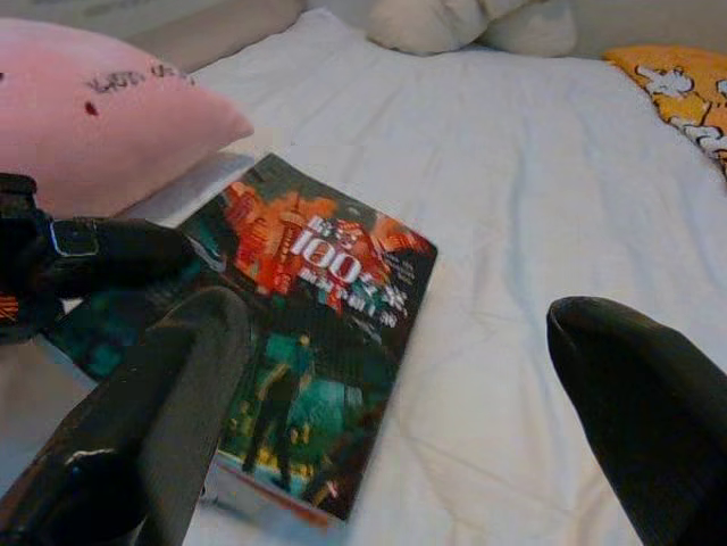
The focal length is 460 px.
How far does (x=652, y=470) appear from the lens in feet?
0.23

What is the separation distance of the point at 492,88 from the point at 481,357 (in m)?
0.63

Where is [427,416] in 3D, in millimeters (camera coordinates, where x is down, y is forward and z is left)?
(87, 278, -39)

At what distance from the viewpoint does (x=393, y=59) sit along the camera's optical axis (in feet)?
2.90

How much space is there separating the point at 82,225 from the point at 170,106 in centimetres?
23.1

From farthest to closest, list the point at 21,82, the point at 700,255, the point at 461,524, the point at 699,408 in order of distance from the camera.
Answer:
the point at 700,255 → the point at 21,82 → the point at 461,524 → the point at 699,408

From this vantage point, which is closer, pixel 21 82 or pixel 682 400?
pixel 682 400

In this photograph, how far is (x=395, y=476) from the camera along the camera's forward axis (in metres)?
0.25

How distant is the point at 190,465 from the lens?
7.1cm

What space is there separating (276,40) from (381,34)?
0.21 m

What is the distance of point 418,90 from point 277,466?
69.4cm

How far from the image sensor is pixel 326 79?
0.77 meters

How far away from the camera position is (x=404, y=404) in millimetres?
283

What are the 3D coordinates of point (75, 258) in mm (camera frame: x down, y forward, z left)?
(-4, 178, 110)

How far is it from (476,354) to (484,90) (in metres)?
0.61

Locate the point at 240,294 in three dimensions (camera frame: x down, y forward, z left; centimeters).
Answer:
(1.2, 23.5, 6.2)

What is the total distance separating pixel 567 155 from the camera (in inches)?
23.94

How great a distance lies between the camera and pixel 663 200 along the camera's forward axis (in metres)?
0.53

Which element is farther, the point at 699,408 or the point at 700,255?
the point at 700,255

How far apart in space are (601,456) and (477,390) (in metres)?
0.21

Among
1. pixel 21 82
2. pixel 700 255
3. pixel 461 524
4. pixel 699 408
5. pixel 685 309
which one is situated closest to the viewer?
pixel 699 408

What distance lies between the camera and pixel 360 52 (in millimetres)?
907

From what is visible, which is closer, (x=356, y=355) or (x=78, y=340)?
(x=78, y=340)
